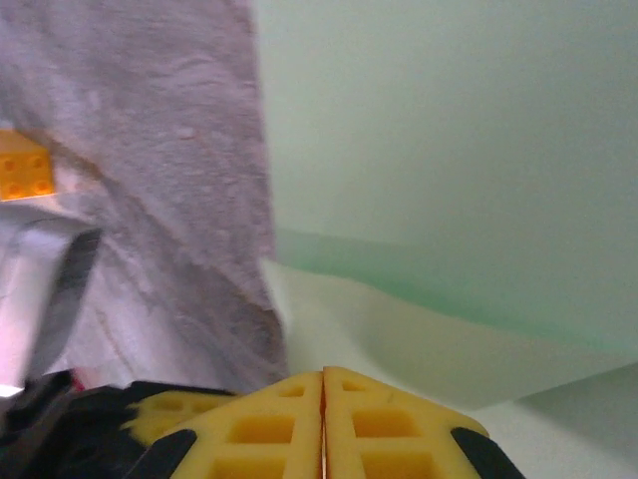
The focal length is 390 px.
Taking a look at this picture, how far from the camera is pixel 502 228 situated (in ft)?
0.270

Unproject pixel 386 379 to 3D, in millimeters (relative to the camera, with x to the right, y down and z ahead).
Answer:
(19, 41, 113)

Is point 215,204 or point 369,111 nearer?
point 369,111

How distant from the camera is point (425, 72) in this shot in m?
0.085

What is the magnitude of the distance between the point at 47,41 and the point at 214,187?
16.4 cm

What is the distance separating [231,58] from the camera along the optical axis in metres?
0.124

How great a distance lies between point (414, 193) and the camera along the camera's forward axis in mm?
94

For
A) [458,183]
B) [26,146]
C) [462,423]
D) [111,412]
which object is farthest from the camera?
[26,146]

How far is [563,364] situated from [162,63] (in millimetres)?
161

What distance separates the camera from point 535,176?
76 mm

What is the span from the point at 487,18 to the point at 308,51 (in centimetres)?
4.7

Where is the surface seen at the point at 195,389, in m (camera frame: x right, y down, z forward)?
(-0.048, 0.057, 0.149)

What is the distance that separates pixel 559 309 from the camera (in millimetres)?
79

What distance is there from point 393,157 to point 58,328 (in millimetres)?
102

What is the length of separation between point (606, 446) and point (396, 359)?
0.160ft

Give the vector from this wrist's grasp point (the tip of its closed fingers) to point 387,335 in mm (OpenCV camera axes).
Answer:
(18, -9, 16)

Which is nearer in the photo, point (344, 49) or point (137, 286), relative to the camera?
point (344, 49)

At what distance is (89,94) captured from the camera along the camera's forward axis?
7.86 inches

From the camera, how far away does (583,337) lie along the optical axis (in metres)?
0.077

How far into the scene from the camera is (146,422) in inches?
4.72

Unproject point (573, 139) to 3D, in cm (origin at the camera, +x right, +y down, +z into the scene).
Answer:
(4.6, -1.8, 7.0)

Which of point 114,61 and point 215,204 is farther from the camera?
point 114,61

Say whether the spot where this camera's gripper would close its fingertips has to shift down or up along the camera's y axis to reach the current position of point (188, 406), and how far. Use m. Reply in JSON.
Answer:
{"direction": "down", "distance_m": 0.024}

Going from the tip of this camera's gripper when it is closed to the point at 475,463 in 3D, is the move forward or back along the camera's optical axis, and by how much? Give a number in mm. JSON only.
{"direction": "back", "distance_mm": 40}

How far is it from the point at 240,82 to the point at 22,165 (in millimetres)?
214

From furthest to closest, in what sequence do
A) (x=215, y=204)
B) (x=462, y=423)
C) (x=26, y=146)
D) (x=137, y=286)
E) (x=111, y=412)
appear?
(x=26, y=146) > (x=137, y=286) > (x=215, y=204) > (x=111, y=412) > (x=462, y=423)

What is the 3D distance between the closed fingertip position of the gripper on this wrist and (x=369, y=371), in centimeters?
2.7
